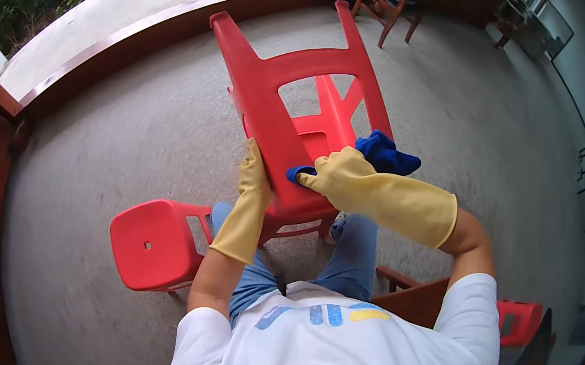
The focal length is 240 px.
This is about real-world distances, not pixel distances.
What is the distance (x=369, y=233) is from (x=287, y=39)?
1661mm

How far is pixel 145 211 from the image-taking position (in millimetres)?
664

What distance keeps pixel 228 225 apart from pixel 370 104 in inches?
14.65

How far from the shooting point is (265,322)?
0.892 feet

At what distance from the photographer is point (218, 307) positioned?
329 mm

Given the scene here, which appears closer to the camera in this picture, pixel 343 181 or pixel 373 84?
pixel 343 181

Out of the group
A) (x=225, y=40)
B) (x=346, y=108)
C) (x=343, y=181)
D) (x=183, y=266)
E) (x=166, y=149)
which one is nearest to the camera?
(x=343, y=181)

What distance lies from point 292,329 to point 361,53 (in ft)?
1.852

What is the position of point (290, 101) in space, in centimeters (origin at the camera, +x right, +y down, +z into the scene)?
(-0.6, -49.4, 140.1)

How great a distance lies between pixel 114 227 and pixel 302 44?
5.783 feet

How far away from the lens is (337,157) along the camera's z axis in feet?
1.216

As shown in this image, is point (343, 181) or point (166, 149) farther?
point (166, 149)

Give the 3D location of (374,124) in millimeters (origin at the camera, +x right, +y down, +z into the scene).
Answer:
(171, -119, 465)

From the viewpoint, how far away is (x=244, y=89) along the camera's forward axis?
45.5 centimetres

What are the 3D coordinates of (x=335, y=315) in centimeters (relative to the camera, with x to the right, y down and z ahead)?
(6.0, 17.6, 28.0)

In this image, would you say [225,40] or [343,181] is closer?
[343,181]

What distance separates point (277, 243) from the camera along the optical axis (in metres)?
1.175

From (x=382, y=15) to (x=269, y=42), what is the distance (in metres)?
1.268

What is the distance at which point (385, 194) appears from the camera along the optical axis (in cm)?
33.4

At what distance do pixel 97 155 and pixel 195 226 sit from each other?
86.9cm

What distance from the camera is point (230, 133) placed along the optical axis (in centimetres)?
135.0

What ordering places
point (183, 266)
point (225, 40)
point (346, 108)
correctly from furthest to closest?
point (346, 108) → point (183, 266) → point (225, 40)

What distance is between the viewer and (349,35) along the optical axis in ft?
1.602
